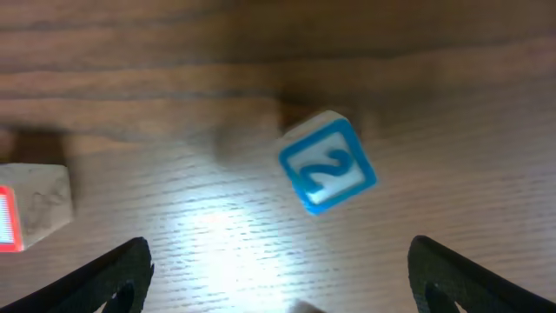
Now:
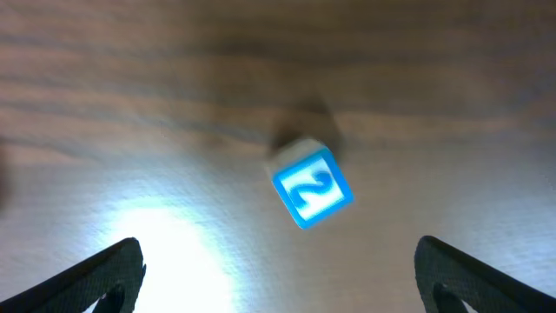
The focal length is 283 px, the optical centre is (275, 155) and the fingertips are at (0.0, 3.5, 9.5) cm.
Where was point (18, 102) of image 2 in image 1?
[69, 90]
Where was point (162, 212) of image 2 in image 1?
[203, 193]
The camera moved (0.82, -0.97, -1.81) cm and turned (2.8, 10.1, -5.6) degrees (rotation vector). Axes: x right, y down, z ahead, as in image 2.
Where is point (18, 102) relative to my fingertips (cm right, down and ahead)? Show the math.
In image 1: (69, 90)
Lens distortion: small
Corrected for the turn = (69, 90) rotated by (-2.8, -10.1, 5.6) degrees = (-8, 70)
Disparity in y = 70 - 102 = -32 px
Pixels from centre = 70 - 155 = -85 px
Depth = (focal length * move down - pixels from centre * move ahead) / disparity = (283 * (-0.97) - (-85) * (-1.81)) / (-32) = (-274.51 - 153.85) / (-32) = -428.36 / (-32) = 13.4 cm
Right of the camera: about -12.3 cm
Down from the camera: about -2.6 cm
From the fingertips = (right, down, depth) - fingertips = (-12.3, -2.6, 13.4) - (0.0, 3.5, 9.5) = (-12.3, -6.1, 3.9) cm
Is that point where the fingertips would close? no
